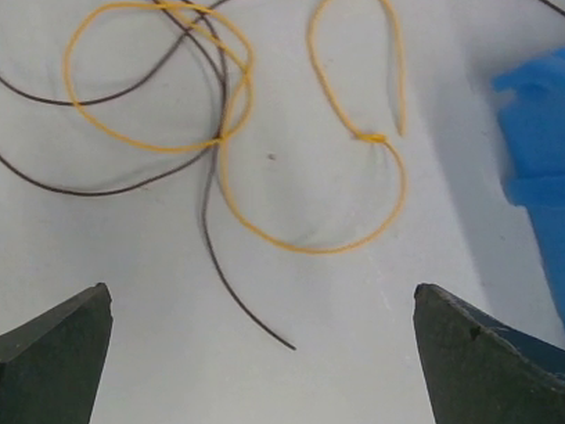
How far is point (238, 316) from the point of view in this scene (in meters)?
0.291

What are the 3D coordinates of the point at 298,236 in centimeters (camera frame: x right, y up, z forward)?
(0.8, -1.4, 29.7)

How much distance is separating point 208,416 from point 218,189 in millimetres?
123

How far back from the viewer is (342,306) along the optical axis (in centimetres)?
30.2

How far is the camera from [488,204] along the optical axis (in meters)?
0.319

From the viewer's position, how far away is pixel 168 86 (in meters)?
0.284

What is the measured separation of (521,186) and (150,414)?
239 millimetres

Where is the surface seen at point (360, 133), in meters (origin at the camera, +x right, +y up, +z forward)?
(0.043, 0.043, 0.302)

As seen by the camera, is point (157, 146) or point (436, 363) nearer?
point (436, 363)

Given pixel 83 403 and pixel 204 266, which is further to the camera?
pixel 204 266

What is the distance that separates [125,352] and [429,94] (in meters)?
0.220

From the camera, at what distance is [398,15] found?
30.8cm

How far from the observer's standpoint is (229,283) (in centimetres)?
29.0

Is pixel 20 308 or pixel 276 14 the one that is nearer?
pixel 20 308

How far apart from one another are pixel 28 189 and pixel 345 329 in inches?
7.26

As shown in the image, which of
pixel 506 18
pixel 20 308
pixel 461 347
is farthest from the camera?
pixel 506 18

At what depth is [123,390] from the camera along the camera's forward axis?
27.9cm

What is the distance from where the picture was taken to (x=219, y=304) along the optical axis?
0.289m

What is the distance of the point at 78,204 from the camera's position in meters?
0.276

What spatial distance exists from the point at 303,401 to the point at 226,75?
183mm

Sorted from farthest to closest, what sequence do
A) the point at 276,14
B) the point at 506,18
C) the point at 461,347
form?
the point at 506,18 > the point at 276,14 > the point at 461,347

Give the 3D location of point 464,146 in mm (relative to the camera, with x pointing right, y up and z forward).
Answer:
(105, 38, 316)

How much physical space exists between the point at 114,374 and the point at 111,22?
18.3cm
